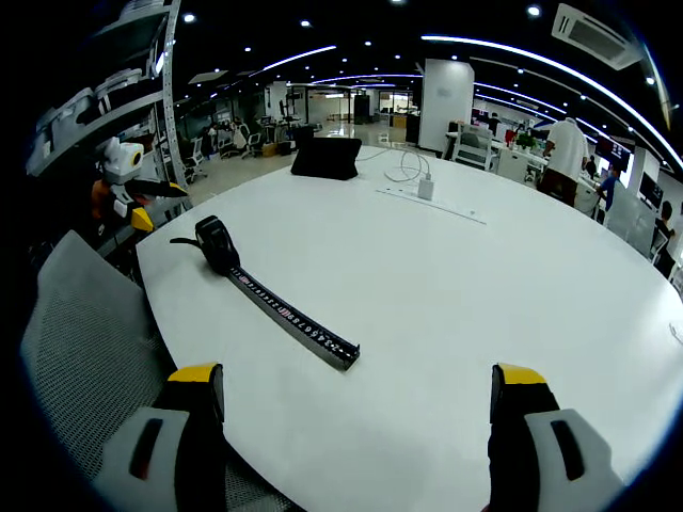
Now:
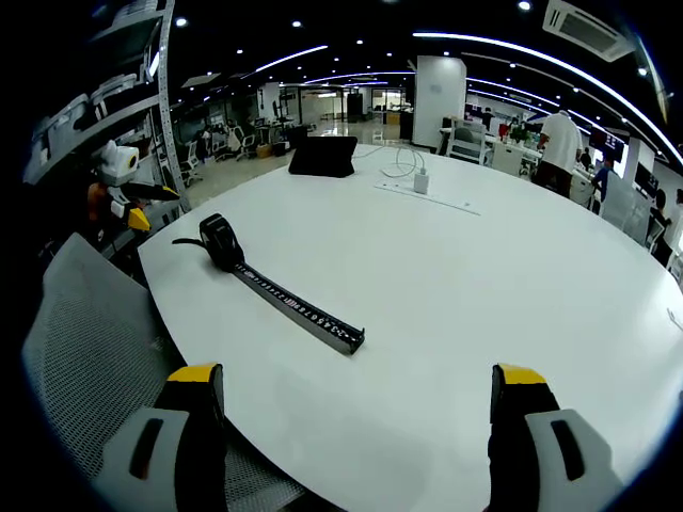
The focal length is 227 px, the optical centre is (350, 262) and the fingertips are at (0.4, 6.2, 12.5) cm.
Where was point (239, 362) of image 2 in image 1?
[234, 368]
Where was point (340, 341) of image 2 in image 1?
[334, 356]
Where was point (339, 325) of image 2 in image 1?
[334, 339]
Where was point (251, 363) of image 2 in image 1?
[243, 372]
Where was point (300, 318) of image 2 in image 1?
[293, 329]
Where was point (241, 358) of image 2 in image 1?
[236, 365]
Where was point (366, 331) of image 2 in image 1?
[361, 347]
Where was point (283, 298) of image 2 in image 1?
[277, 306]
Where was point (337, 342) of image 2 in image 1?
[331, 357]
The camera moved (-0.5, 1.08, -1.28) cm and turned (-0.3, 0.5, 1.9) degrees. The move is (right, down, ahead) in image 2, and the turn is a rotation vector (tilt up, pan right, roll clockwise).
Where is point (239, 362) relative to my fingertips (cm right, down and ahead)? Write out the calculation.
Same point in image 1: (234, 368)
Lens distortion: too large to triangulate
Depth ≈ 21.9 cm
Right of the camera ≈ -12.7 cm
Down from the camera ≈ 11.4 cm
From the fingertips = (right, down, depth) - fingertips = (-12.7, 11.4, 21.9) - (0.4, 6.2, 12.5) = (-13.1, 5.2, 9.4) cm
Between the fingers? no
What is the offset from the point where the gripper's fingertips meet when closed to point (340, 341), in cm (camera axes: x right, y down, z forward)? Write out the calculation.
Same point in image 1: (334, 356)
Lens distortion: too large to triangulate
Depth ≈ 22.9 cm
Right of the camera ≈ -1.1 cm
Down from the camera ≈ 8.3 cm
From the fingertips = (right, down, depth) - fingertips = (-1.1, 8.3, 22.9) - (0.4, 6.2, 12.5) = (-1.5, 2.1, 10.4) cm
Between the fingers? no
